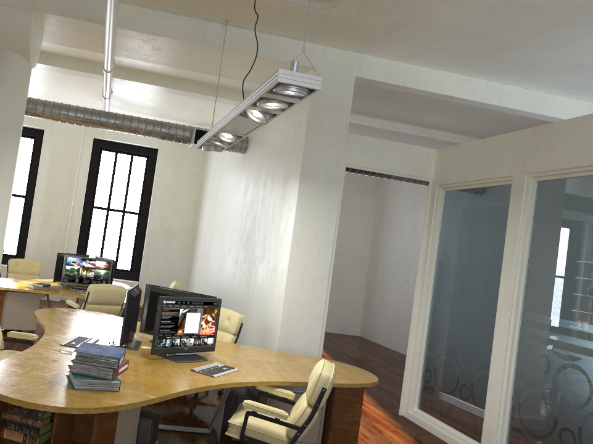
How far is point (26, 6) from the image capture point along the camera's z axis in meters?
5.72

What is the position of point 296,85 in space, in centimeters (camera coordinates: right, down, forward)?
(-1, -88, 359)

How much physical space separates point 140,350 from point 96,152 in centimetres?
897

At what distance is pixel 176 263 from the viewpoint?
13096 mm

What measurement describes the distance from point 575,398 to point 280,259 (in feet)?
10.8

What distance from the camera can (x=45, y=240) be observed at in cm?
1179

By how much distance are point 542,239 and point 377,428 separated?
2.68m

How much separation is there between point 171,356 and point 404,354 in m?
8.89

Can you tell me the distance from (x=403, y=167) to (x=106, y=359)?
16.1 ft

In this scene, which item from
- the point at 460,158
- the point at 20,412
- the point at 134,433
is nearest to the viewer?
the point at 20,412

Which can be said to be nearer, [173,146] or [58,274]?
[58,274]

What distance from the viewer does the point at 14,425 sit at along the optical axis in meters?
3.21

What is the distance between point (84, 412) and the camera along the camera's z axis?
119 inches

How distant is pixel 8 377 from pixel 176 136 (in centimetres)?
630

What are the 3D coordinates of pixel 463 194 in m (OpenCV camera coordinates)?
(1.94, -0.33, 6.99)

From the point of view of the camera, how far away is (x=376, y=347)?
1316 centimetres

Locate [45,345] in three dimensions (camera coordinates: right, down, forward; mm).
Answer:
(-2117, 1056, 4374)

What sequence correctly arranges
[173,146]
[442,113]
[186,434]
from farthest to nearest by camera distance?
[173,146]
[442,113]
[186,434]

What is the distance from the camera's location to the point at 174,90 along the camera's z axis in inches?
356

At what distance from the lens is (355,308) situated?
48.3ft

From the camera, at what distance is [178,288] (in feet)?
32.0

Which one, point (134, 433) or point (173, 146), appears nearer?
point (134, 433)
